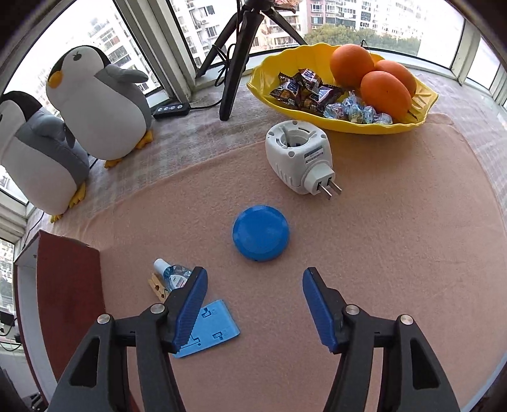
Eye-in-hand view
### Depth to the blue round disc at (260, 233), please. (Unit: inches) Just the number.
6.7

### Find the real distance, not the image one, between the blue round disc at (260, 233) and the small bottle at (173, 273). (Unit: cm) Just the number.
8.9

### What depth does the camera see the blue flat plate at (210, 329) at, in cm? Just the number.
15.3

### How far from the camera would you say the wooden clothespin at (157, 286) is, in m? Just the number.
0.170

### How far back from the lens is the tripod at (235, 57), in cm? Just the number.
17.8

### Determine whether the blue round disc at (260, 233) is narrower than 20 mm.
no

